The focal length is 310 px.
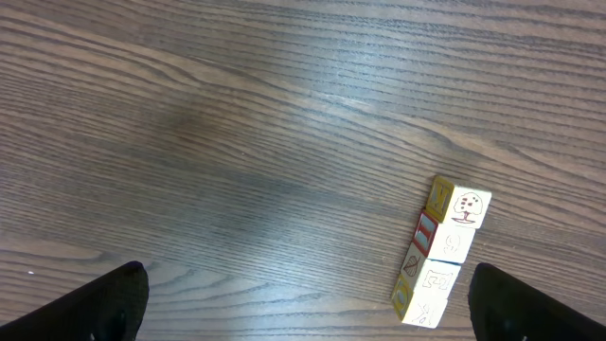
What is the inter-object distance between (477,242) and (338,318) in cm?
14.0

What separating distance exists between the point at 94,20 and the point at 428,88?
0.24m

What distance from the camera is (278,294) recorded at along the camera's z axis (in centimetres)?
26.5

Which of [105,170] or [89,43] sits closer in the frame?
[89,43]

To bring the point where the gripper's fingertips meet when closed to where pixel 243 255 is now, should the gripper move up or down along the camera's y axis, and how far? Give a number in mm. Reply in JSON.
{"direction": "down", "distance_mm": 36}

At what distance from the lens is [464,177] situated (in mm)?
250

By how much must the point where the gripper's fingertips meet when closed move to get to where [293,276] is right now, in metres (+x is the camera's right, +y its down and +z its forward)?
(-0.009, 0.056, 0.167)

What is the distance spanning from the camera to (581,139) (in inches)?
9.83

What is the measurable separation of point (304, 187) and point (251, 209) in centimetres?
4.6

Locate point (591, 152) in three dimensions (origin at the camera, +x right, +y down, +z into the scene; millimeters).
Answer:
(238, -16, 253)

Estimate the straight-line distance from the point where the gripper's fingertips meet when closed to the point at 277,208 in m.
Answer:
0.15

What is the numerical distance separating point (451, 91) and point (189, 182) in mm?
210

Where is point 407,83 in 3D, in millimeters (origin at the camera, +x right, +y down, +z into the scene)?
(76, -65, 228)

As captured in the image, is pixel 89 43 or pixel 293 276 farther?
pixel 293 276

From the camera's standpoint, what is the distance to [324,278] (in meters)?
0.27

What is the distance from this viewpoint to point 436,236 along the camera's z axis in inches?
8.99

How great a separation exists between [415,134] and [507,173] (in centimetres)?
8.8

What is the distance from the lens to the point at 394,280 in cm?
27.1

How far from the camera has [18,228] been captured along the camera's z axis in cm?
23.4

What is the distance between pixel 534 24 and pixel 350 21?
0.449 ft

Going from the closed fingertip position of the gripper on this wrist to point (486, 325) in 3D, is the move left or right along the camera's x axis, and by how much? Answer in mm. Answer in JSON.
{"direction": "right", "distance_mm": 50}

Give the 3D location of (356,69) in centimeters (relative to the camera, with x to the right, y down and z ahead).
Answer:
(3.7, -7.3, 22.2)

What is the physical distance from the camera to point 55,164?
8.79 inches

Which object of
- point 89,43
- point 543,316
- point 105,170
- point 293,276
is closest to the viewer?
point 543,316

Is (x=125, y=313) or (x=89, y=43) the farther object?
(x=89, y=43)

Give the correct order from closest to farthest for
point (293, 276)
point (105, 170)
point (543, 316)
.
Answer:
1. point (543, 316)
2. point (105, 170)
3. point (293, 276)

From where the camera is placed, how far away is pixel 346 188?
245mm
